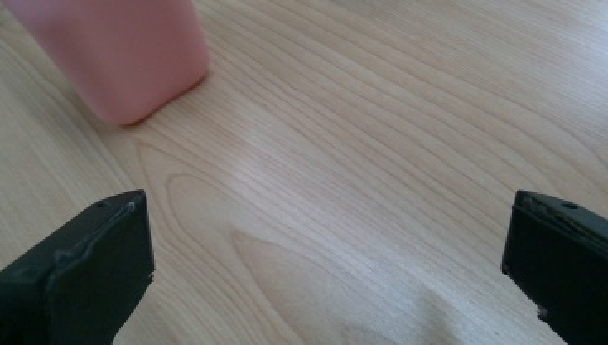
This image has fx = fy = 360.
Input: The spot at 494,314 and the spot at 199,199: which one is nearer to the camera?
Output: spot at 494,314
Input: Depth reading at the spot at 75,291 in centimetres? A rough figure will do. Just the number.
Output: 6
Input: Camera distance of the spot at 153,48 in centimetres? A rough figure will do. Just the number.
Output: 16
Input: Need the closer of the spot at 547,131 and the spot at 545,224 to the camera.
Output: spot at 545,224
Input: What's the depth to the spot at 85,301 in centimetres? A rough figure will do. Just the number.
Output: 6
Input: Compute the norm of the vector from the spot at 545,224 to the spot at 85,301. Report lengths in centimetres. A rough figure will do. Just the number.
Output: 9
